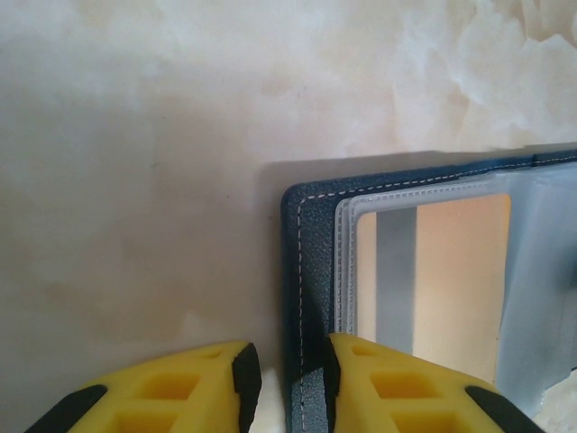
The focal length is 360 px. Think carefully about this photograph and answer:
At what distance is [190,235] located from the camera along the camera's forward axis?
0.258 feet

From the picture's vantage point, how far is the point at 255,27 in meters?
0.08

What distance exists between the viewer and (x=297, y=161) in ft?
0.28

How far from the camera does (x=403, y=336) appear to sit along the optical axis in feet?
0.34

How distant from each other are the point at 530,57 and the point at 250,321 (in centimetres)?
12.7

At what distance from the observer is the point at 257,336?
0.09 m

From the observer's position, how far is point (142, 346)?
0.08 meters

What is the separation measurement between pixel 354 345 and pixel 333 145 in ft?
0.16

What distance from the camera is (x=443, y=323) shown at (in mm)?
113

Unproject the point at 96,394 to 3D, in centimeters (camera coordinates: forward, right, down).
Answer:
(6.1, -3.2, 3.1)

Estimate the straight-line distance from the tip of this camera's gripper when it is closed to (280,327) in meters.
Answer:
0.006

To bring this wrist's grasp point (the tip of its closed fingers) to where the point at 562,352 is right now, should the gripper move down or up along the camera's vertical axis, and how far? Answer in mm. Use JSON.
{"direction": "down", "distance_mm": 26}

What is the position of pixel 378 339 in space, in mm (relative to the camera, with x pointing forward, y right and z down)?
(101, 27, 34)

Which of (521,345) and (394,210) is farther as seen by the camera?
(521,345)

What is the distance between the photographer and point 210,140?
77 mm

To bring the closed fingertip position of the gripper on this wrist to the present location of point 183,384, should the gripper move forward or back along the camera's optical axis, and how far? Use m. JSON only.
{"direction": "back", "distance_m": 0.022}

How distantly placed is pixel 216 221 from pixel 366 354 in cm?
4.5

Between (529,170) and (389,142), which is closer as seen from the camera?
(389,142)

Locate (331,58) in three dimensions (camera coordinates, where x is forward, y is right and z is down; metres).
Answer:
(0.086, 0.012, -0.039)

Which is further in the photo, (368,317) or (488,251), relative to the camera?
(488,251)

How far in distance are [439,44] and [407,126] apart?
2.5 centimetres

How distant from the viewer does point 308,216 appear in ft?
0.27

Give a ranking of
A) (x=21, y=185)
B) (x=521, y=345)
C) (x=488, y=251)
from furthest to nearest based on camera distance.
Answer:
(x=521, y=345)
(x=488, y=251)
(x=21, y=185)

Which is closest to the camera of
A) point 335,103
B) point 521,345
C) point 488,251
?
point 335,103

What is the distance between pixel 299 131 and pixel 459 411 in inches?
2.55

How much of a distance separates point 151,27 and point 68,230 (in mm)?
42

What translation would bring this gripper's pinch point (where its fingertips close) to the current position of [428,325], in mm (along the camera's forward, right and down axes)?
(16, 45, -1)
